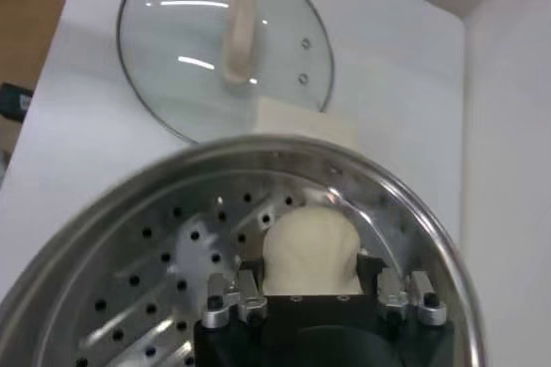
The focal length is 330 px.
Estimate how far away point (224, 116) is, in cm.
42.1
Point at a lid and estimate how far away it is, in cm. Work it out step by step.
Position in the image: (173, 32)
Edges: (125, 70), (332, 70)
Apparent size = 332 - 125 = 207 px
True size ≈ 27.9 cm
Depth = focal length × true size / apparent size = 330 × 27.9 / 207 = 44.5 cm
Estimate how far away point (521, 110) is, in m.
0.486
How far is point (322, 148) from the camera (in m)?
0.234
